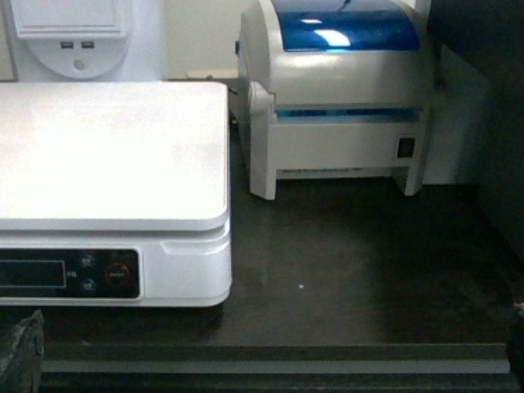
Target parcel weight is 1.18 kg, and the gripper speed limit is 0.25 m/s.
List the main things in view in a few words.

White scale, label printer, wall-mounted white fixture

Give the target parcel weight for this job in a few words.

1.18 kg

Along the gripper's pointing direction, how far is the fingertip plane from the blue lid @ (340,88)?

41.9 centimetres.

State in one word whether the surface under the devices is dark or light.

Dark

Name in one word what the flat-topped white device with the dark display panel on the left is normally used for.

Weighing

